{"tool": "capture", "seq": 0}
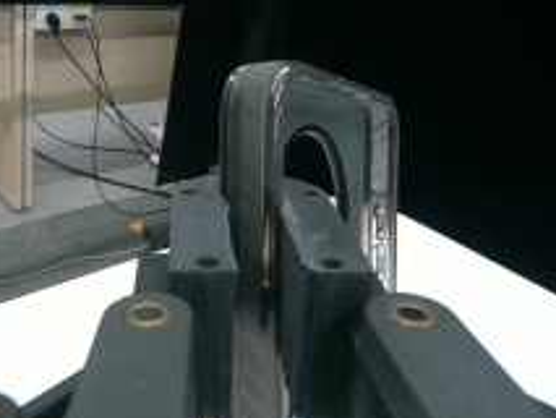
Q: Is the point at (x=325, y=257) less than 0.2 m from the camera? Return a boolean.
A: True
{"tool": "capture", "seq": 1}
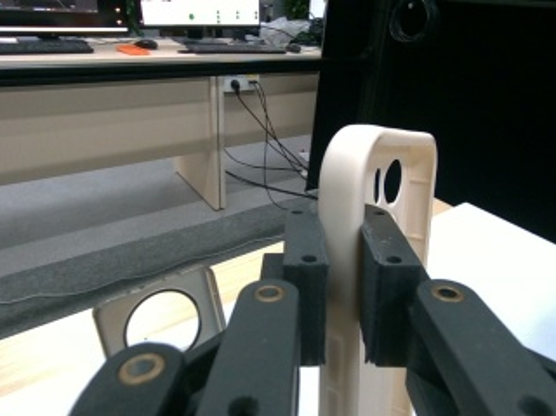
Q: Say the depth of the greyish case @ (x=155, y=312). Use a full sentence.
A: The range from the camera to the greyish case @ (x=155, y=312) is 0.5 m.
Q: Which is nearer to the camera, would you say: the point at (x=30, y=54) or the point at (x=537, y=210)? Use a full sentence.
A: Comparing the point at (x=30, y=54) with the point at (x=537, y=210), the nearer to the camera is the point at (x=537, y=210).
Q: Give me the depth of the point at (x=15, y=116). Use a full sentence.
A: In this image, the depth of the point at (x=15, y=116) is roughly 1.3 m.
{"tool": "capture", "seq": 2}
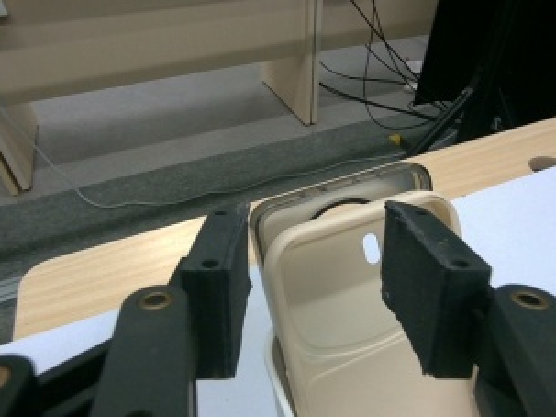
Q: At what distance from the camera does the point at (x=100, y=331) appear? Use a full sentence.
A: From the viewpoint of this photo, the point at (x=100, y=331) is 0.3 m away.
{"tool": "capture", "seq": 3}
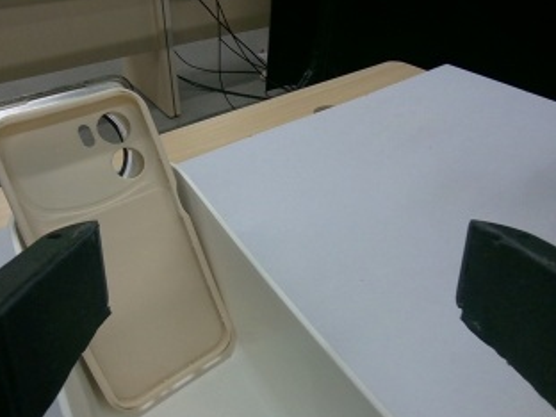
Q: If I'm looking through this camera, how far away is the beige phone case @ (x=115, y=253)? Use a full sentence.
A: Relative to the camera, the beige phone case @ (x=115, y=253) sits at a depth of 0.2 m.
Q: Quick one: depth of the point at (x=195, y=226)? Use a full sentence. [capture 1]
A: The point at (x=195, y=226) lies at roughly 1.8 m from the camera.
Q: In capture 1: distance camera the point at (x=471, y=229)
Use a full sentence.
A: From the lens, the point at (x=471, y=229) is about 0.6 m away.
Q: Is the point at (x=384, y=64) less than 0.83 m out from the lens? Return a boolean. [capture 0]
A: False
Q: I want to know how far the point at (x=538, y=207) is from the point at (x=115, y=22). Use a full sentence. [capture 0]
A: The point at (x=538, y=207) and the point at (x=115, y=22) sit about 1.2 m from each other.
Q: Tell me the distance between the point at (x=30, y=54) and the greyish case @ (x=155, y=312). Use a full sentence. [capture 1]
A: Measured in 3D, the distance from the point at (x=30, y=54) to the greyish case @ (x=155, y=312) is 1.2 m.
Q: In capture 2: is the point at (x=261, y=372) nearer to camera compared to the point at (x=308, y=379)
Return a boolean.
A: False
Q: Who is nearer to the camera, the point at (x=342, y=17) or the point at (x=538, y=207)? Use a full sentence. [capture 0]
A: Of the point at (x=342, y=17) and the point at (x=538, y=207), the lower depth value goes to the point at (x=538, y=207).
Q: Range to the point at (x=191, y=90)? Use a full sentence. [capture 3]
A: The point at (x=191, y=90) appears at a camera distance of 1.9 m.
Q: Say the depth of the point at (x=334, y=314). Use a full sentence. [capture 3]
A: The range from the camera to the point at (x=334, y=314) is 0.3 m.
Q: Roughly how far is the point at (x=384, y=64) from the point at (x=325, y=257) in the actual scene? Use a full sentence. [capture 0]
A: Measured point to point, the point at (x=384, y=64) and the point at (x=325, y=257) are 1.3 m apart.
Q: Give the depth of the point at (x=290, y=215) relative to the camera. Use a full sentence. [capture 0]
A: Relative to the camera, the point at (x=290, y=215) sits at a depth of 0.1 m.
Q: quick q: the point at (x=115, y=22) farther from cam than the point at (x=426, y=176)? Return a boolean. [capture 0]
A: True
